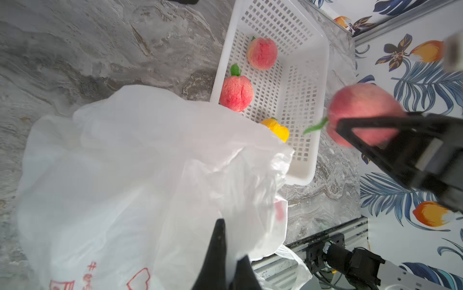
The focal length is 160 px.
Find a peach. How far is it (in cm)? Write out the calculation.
Position in the image: (262, 50)
Edge pixels: (247, 52), (277, 55)
Apparent span = sqrt((277 - 247)^2 + (55 - 52)^2) = 30 px
Actual span: about 7.0 cm
Depth = focal length * actual span / apparent span = 160 * 7.0 / 30 = 37.3 cm
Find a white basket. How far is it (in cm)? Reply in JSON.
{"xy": [288, 87], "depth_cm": 46.9}
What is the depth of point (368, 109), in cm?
18.8
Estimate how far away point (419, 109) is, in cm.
58.5
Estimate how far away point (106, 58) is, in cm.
26.0
